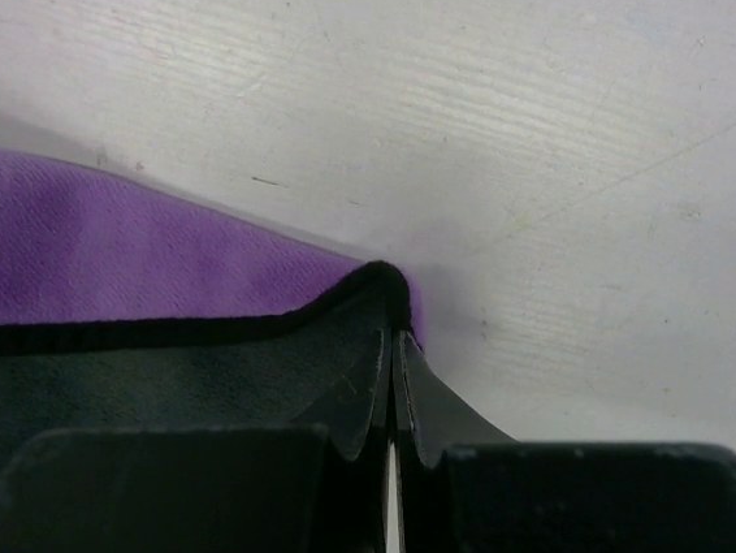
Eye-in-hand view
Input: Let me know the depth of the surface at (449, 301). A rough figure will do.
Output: I'd say 19cm.
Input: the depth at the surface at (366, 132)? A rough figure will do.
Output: Maybe 18cm.
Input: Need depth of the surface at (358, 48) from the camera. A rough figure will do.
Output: The camera is 17cm from the surface at (358, 48).
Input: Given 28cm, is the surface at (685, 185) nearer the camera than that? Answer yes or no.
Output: yes
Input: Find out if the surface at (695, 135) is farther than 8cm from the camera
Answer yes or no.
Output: yes
